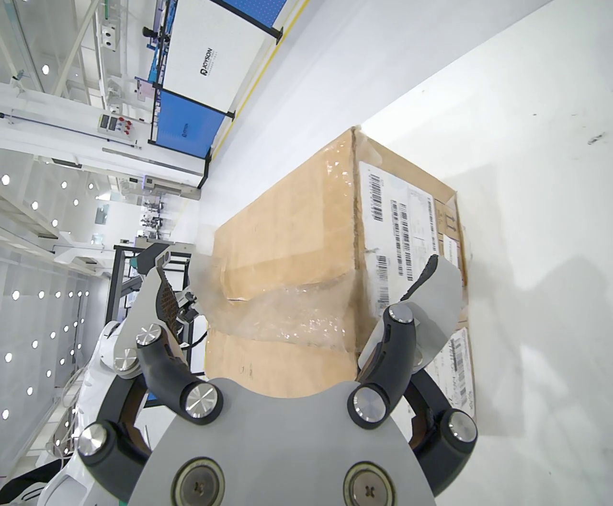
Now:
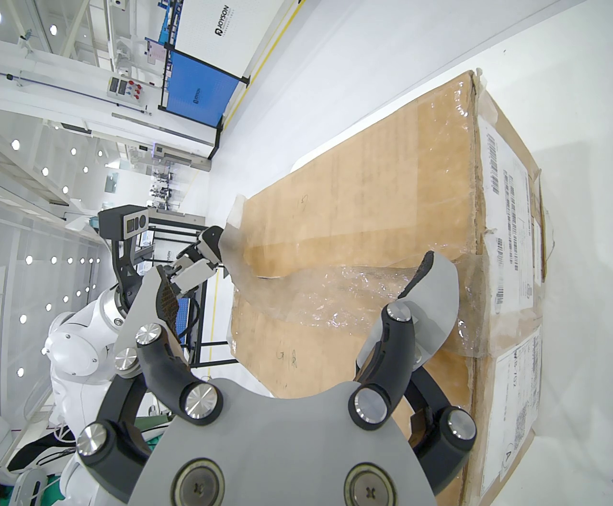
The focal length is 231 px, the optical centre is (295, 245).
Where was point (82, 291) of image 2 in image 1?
[70, 325]
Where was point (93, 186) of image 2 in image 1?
[83, 218]
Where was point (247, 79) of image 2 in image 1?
[232, 114]
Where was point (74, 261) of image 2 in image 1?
[63, 295]
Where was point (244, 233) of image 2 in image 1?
[216, 259]
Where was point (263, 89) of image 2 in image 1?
[247, 123]
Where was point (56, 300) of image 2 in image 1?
[43, 337]
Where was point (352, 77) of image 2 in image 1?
[328, 109]
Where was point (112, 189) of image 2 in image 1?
[103, 220]
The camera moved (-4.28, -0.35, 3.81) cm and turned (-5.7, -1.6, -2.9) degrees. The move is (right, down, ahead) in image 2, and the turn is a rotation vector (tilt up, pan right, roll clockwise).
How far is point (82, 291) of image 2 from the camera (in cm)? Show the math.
In image 1: (70, 325)
Lens distortion: too large to triangulate
Depth ≈ 478.3 cm
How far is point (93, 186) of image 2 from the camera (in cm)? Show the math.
In image 1: (83, 218)
Lens distortion: small
Corrected for the turn = (83, 218) rotated by (5.7, 1.6, 2.9) degrees = (93, 185)
Shift in y = 185 - 186 = -1 px, too small to triangulate
Depth ≈ 427.0 cm
